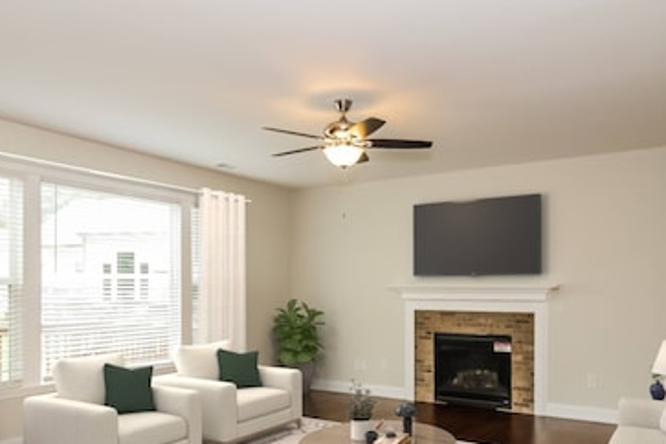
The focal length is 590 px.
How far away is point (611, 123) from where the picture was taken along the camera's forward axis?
4.84m

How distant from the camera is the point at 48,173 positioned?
541 cm

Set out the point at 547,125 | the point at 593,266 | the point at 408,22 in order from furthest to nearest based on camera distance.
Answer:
the point at 593,266 → the point at 547,125 → the point at 408,22

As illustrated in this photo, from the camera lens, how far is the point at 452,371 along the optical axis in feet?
22.1

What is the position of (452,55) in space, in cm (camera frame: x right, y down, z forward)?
(70, -96, 350)

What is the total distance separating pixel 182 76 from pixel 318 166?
9.12ft

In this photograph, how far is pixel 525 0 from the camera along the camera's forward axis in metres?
2.86

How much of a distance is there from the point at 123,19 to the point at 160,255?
3.62m

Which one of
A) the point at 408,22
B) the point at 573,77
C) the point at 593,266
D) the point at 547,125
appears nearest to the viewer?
the point at 408,22

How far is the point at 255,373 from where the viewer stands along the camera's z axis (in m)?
5.55

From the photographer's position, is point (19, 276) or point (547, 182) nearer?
point (19, 276)

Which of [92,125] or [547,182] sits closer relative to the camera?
[92,125]

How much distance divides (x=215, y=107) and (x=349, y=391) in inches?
171

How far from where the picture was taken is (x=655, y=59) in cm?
351

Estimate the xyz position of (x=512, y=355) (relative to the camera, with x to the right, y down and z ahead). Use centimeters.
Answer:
(200, 148, 631)

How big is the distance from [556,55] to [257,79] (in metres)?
1.85

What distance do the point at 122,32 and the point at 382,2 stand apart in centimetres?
142

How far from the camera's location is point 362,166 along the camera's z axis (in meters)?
6.62

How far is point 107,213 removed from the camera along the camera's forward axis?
5909 millimetres

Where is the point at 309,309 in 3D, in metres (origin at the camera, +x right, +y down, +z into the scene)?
(-0.30, 1.16, 7.66)

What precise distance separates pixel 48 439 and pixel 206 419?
3.89 ft

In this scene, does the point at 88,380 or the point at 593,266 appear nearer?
the point at 88,380

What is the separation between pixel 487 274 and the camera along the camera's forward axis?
6.44 m
